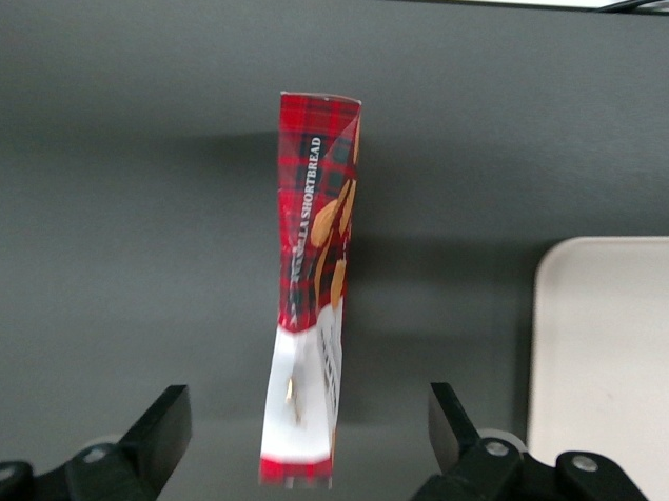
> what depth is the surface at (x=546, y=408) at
32.3 cm.
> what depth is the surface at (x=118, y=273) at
31.6 cm.
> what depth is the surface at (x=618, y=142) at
30.7 cm.
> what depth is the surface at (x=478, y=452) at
10.0 cm.
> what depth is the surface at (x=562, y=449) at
32.5 cm.
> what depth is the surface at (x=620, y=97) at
30.4 cm.
